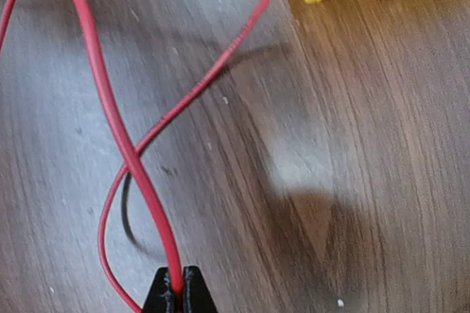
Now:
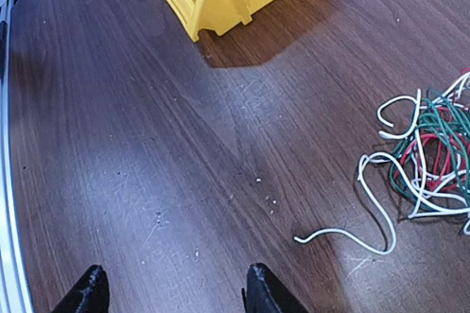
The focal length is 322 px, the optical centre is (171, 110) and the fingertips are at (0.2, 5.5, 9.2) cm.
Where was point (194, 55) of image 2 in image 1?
[278, 11]
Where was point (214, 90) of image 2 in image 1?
[309, 107]
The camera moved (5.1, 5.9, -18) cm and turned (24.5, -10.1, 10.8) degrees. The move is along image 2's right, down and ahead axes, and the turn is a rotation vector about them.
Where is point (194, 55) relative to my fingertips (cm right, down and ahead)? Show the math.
In image 1: (278, 11)
Lens distortion: large, but it has little effect on this depth
Corrected for the turn = (278, 11) rotated by (-24.5, 10.1, -10.8) degrees = (330, 125)
Shift in x = 330 - 194 = 136 px
Pixels from centre = 330 - 171 = 159 px
Depth = (focal length × move right - pixels from centre × move ahead) / shift = (322 × 5.1 - 159 × (-18)) / 136 = (1642.2 - (-2862)) / 136 = 4504.2 / 136 = 33.1 cm
Right of the camera = (x - centre x) × depth / focal length = (194 - 171) × 33.1 / 322 = 2.4 cm
Down from the camera = (y - centre y) × depth / focal length = (55 - 110) × 33.1 / 322 = -5.7 cm
Offset = (right, down, depth) - fingertips = (2.4, -5.7, 33.1) - (0.2, 5.5, 9.2) = (2.2, -11.2, 23.9) cm
Between the fingers? no
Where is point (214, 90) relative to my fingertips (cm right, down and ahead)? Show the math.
In image 1: (309, 107)
Lens distortion: small
Corrected for the turn = (309, 107) rotated by (-24.5, 10.1, -10.8) degrees = (408, 222)
Shift in x = 408 - 214 = 194 px
Pixels from centre = 408 - 171 = 237 px
Depth = (focal length × move right - pixels from centre × move ahead) / shift = (322 × 5.1 - 237 × (-18)) / 194 = (1642.2 - (-4266)) / 194 = 5908.2 / 194 = 30.5 cm
Right of the camera = (x - centre x) × depth / focal length = (214 - 171) × 30.5 / 322 = 4.1 cm
Down from the camera = (y - centre y) × depth / focal length = (90 - 110) × 30.5 / 322 = -1.9 cm
Offset = (right, down, depth) - fingertips = (4.1, -1.9, 30.5) - (0.2, 5.5, 9.2) = (3.9, -7.4, 21.3) cm
Between the fingers? no
